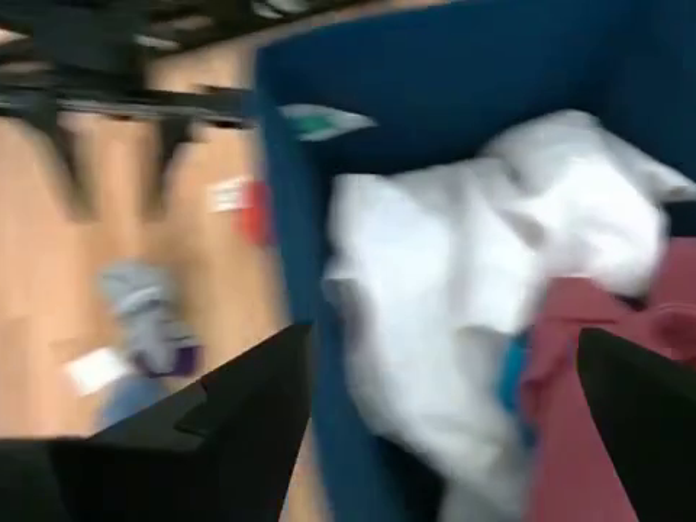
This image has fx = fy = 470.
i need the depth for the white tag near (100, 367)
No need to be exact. 0.45 m.
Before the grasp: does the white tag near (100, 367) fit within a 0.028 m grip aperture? No.
